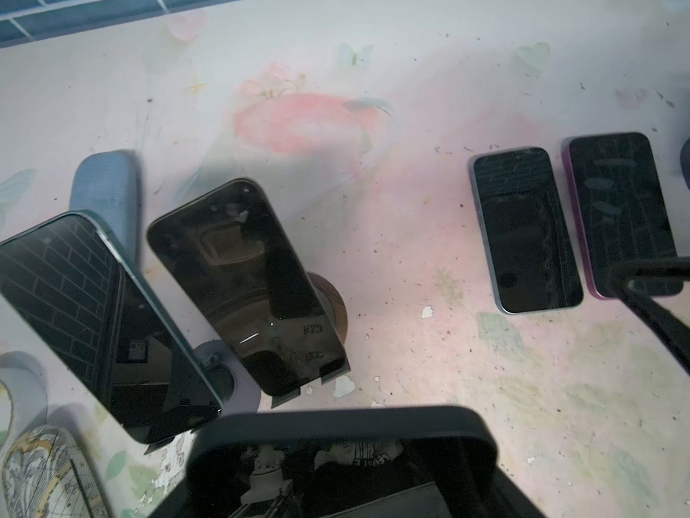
(1) dist point (556,464) to point (408,132) (centimetres)? Answer in JSON.
Solution: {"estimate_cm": 31.6}
(2) Say the depth of point (8,36). Use centimetres. Answer in JSON.
Solution: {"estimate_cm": 45.2}
(3) Is it the case that point (189,405) is closer to the camera than point (51,459)? Answer in JSON.
Solution: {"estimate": true}
(4) Report the depth value at point (408,132). Use centimetres. Answer in JSON.
Solution: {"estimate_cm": 32.5}
(5) Seen from the camera, which is farther off, point (556,464) or point (247,334)? Answer in JSON.
Solution: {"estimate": "point (556,464)"}
(6) Find the distance between point (428,353) and the camera. Use centimetres. Answer in JSON.
Solution: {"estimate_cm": 25.9}
(7) Could you work out the distance between point (247,334) and point (8,36) (centimetres)? Answer in JSON.
Solution: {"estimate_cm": 61.7}
